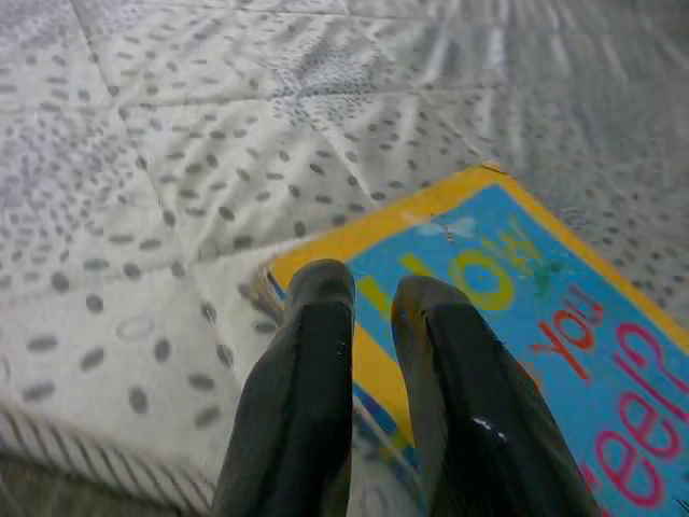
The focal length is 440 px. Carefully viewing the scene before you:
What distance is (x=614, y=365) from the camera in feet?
0.646

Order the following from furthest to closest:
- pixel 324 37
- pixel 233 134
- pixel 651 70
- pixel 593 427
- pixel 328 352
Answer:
pixel 651 70, pixel 324 37, pixel 233 134, pixel 593 427, pixel 328 352

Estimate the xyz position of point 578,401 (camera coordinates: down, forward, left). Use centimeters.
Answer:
(5.9, 18.0, -9.6)

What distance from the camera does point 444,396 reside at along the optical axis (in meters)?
0.063

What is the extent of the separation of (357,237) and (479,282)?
0.062 m

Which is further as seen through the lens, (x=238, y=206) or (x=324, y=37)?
(x=324, y=37)

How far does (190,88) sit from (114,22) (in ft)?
0.246

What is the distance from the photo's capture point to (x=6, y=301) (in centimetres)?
15.0

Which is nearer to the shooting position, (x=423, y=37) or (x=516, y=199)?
(x=516, y=199)

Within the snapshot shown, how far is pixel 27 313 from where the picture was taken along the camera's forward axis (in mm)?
149

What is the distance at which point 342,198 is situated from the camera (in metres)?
0.225

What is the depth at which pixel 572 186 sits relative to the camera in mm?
299

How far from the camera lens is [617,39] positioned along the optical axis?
53.5 cm

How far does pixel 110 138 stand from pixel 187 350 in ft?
0.386

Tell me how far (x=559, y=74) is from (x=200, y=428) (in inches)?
17.14

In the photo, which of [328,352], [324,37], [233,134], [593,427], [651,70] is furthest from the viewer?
[651,70]

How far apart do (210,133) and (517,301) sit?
0.176 meters

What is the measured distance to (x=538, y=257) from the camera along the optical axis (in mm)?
230

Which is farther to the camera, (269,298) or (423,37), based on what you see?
(423,37)

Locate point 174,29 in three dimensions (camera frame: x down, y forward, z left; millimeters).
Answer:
(-146, 277, 110)

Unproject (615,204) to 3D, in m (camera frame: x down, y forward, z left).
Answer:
(-0.038, 0.302, -0.186)

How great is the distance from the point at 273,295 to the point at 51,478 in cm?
8.9

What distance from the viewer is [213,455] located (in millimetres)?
137
